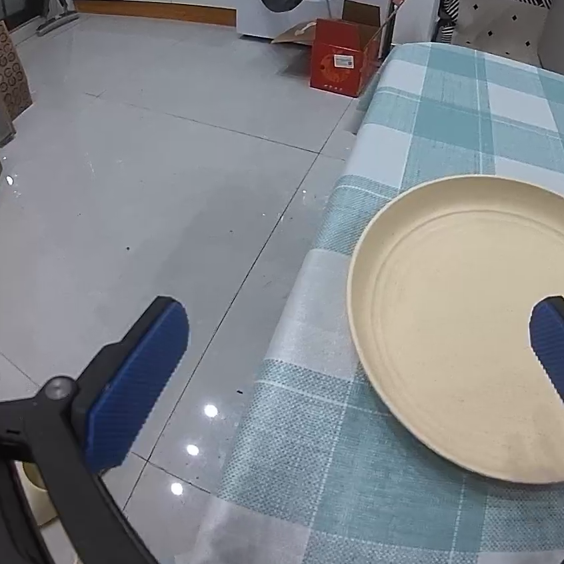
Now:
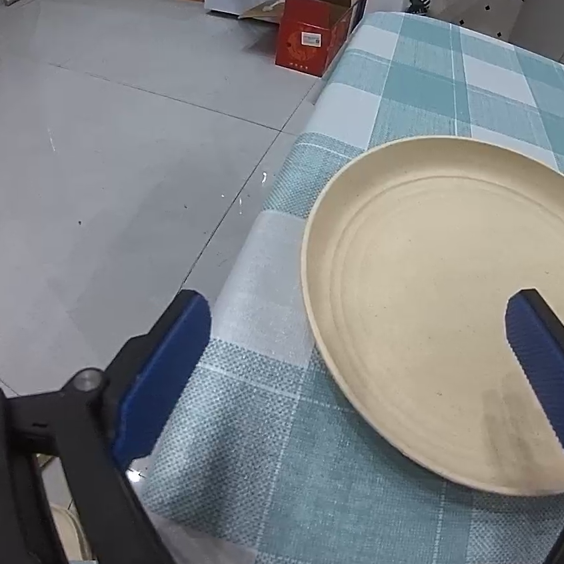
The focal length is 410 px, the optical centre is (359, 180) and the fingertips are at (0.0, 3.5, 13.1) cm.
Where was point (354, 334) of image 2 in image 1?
[391, 353]
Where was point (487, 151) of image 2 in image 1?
[510, 186]
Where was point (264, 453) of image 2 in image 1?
[318, 450]
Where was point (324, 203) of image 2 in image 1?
[365, 243]
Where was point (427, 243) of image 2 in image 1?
[455, 272]
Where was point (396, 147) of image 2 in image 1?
[426, 189]
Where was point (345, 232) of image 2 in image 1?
[384, 266]
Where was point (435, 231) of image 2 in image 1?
[462, 262]
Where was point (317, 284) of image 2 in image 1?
[360, 312]
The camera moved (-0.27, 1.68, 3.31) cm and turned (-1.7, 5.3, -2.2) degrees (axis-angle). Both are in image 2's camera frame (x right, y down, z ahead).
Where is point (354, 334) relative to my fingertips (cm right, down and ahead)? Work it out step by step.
Match in image 1: (391, 353)
Lens distortion: too large to triangulate
Depth by eye ≈ 15.7 cm
Right of the camera ≈ -0.2 cm
Down from the camera ≈ 6.2 cm
From the fingertips = (right, down, depth) − fingertips = (-0.2, 6.2, 15.7) − (0.0, 3.5, 13.1) = (-0.2, 2.7, 2.6) cm
Between the fingers? no
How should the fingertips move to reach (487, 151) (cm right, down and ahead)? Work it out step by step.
Match in image 1: (510, 186)
Lens distortion: small
With the camera's turn undone = (510, 186) rotated by (1.7, -5.3, 2.2) degrees = (468, 179)
Parallax in y = 179 − 151 = 28 px
Pixels from centre = 179 − 180 = -1 px
Depth = (focal length × move down − pixels from centre × move ahead) / parallax = (410 × 1.68 − (-1) × 3.31) / 28 = (688.8 − (-3.31)) / 28 = 692.11 / 28 = 24.7 cm
Right of the camera ≈ 8.0 cm
Down from the camera ≈ -1.8 cm
From the fingertips = (right, down, depth) − fingertips = (8.0, -1.8, 24.7) − (0.0, 3.5, 13.1) = (8.0, -5.3, 11.6) cm
Between the fingers? no
